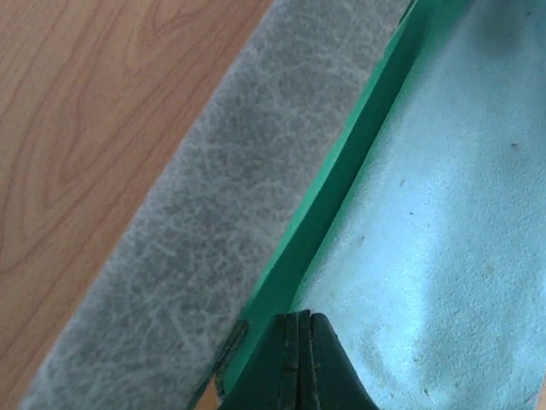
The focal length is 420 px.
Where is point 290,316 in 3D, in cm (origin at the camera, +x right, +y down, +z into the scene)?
(0.4, 2.3, 8.7)

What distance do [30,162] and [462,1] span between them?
0.152 metres

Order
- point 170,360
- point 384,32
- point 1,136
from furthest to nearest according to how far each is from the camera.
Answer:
point 1,136
point 384,32
point 170,360

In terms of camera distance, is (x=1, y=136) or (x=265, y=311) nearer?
(x=265, y=311)

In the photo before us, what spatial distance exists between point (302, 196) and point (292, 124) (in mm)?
16

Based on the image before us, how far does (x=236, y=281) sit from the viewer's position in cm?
8.2

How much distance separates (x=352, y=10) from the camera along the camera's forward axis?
0.096 meters

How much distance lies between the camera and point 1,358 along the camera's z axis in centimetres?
13.2

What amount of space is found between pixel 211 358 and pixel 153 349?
0.010 metres

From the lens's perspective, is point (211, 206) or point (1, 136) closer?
point (211, 206)

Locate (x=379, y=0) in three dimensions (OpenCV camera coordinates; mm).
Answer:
(26, -49, 97)

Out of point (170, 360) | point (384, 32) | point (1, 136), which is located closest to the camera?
point (170, 360)

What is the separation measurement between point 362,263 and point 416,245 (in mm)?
16

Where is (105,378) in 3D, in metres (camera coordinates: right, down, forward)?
(-0.028, 0.029, 0.073)

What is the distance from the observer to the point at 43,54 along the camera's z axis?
16.2cm

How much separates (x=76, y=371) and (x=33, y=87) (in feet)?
0.413

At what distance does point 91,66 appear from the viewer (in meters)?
0.158

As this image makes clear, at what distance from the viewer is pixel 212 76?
15.0 cm

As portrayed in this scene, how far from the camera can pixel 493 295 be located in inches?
4.16

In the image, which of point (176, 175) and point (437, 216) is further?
point (437, 216)

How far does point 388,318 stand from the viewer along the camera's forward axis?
10.5cm

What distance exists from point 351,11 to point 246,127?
39mm

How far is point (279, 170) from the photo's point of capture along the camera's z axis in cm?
8.9
